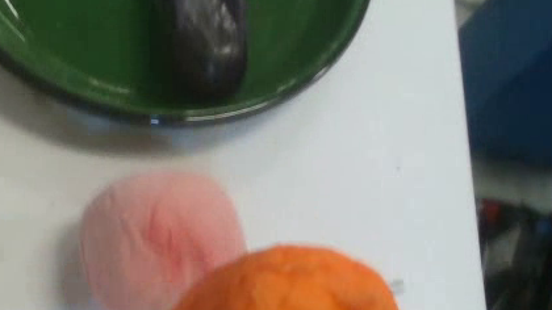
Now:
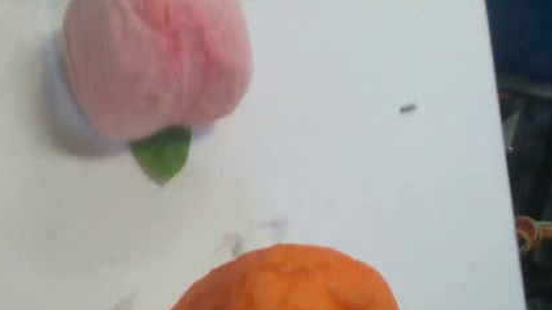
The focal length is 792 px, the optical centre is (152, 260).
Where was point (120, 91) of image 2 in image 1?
[126, 300]
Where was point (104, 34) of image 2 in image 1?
[113, 254]
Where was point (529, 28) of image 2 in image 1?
[537, 126]
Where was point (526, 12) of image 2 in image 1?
[534, 112]
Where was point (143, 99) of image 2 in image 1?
[147, 307]
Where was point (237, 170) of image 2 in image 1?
out of view
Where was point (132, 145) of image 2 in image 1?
out of view
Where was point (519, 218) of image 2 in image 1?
out of view
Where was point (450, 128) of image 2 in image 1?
out of view
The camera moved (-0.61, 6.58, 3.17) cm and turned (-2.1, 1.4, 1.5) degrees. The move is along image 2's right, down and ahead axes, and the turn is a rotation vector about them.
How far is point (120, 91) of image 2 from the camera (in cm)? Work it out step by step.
Same point in image 1: (126, 300)
Lens distortion: small
Corrected for the turn = (126, 300) rotated by (2.1, -1.4, -1.5) degrees = (107, 272)
Parallax in y = 272 - 91 = 181 px
Pixels from centre = 272 - 260 = 12 px
Depth = (focal length · move down - pixels from centre · move ahead) / parallax = (792 · 6.58 - 12 · 3.17) / 181 = (5211.36 - 38.04) / 181 = 5173.32 / 181 = 28.6 cm
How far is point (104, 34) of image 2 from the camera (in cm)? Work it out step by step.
Same point in image 1: (113, 254)
Lens distortion: small
Corrected for the turn = (113, 254) rotated by (2.1, -1.4, -1.5) degrees = (93, 226)
Parallax in y = 226 - 34 = 192 px
Pixels from centre = 226 - 260 = -34 px
Depth = (focal length · move down - pixels from centre · move ahead) / parallax = (792 · 6.58 - (-34) · 3.17) / 192 = (5211.36 - (-107.78)) / 192 = 5319.14 / 192 = 27.7 cm
